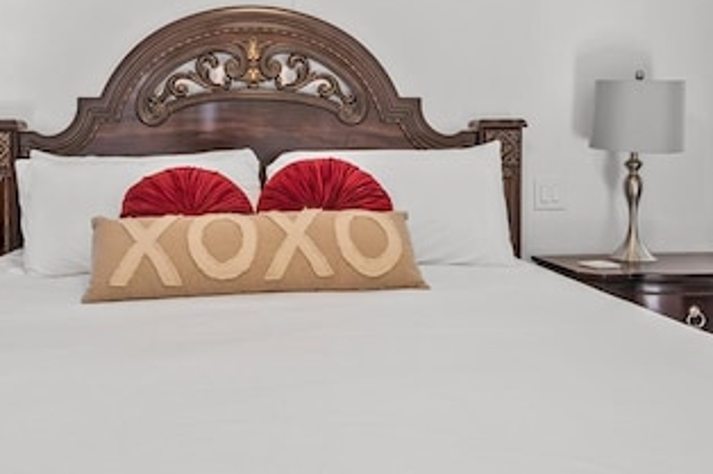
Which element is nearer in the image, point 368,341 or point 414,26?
point 368,341

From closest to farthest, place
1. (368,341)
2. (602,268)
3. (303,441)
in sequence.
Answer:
(303,441) < (368,341) < (602,268)

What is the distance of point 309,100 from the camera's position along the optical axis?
320 centimetres

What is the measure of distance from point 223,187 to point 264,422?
4.83 feet

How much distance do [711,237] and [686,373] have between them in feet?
7.05

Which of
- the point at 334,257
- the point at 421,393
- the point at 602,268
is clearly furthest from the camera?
the point at 602,268

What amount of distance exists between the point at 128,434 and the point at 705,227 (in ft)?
9.25

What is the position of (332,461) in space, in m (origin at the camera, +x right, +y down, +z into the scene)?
(-0.03, 0.25, 1.10)

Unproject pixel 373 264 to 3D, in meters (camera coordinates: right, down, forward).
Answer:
(0.04, 0.06, 2.34)

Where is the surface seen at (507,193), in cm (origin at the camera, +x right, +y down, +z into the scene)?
(51, -15, 333)

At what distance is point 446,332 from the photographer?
1.87 metres

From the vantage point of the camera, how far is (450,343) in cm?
177

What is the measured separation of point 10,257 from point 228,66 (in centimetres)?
93

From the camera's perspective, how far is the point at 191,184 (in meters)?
2.62

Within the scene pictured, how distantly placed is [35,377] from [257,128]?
1.80 meters

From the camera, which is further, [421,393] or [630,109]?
[630,109]

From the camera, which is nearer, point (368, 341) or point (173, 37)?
point (368, 341)

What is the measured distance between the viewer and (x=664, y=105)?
10.3 feet

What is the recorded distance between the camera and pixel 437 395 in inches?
54.8

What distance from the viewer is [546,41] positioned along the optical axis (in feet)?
11.1

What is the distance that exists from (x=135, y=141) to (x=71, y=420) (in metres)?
2.00

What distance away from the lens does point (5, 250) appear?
10.1 ft

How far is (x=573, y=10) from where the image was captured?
3388mm
